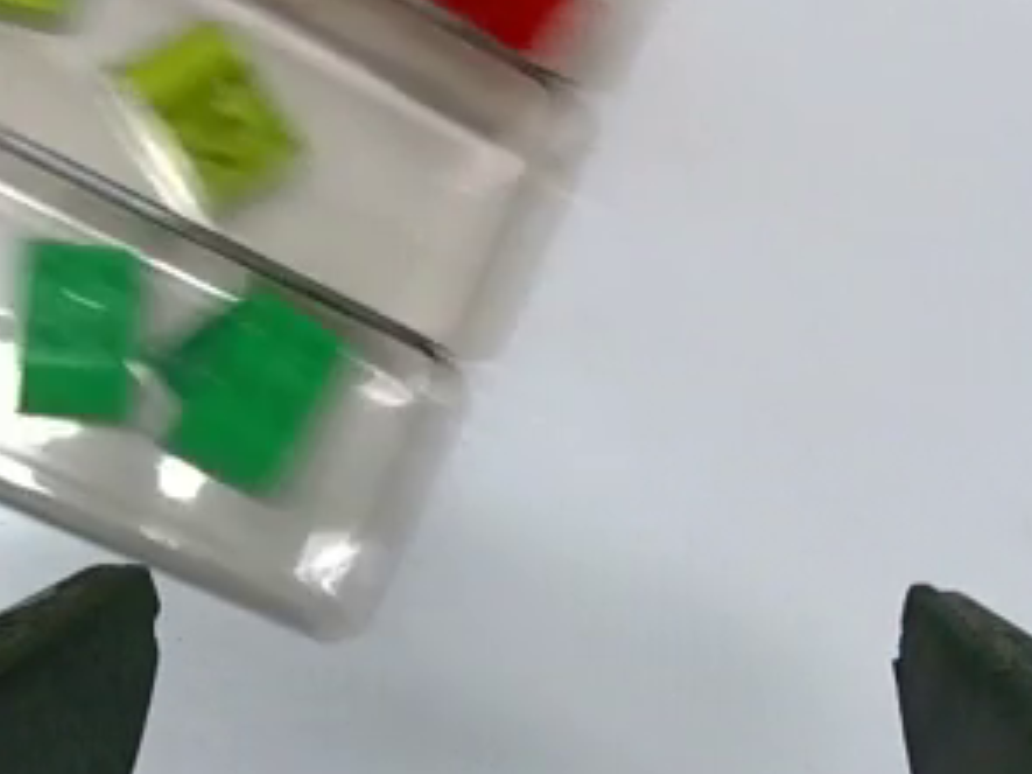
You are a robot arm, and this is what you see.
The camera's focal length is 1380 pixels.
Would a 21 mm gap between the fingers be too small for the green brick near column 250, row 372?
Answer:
yes
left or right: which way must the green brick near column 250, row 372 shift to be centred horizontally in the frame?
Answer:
right
